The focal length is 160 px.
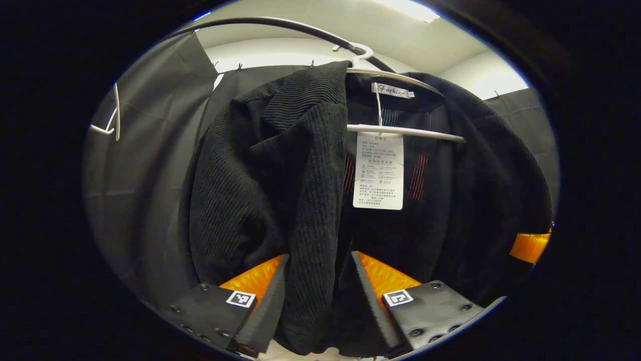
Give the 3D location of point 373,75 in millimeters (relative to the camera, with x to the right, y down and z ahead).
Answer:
(70, -155, 154)

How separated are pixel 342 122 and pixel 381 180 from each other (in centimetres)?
7.1

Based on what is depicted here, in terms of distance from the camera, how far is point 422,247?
11.7 cm

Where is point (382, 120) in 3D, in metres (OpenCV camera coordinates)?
(0.069, -0.077, 0.153)

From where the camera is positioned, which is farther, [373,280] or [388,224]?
[388,224]

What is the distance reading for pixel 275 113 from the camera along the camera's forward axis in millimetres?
146

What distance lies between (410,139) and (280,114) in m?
0.14

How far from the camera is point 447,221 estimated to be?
100 millimetres

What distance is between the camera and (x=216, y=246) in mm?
129

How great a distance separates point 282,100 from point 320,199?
12.3cm

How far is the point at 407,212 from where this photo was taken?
138 millimetres

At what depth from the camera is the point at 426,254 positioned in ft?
0.36

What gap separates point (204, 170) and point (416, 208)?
0.23 metres

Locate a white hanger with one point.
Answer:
[400, 131]

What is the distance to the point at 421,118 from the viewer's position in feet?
0.46

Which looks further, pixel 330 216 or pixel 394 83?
pixel 394 83

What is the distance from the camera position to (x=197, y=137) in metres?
0.70

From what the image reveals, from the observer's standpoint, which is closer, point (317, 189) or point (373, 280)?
point (373, 280)
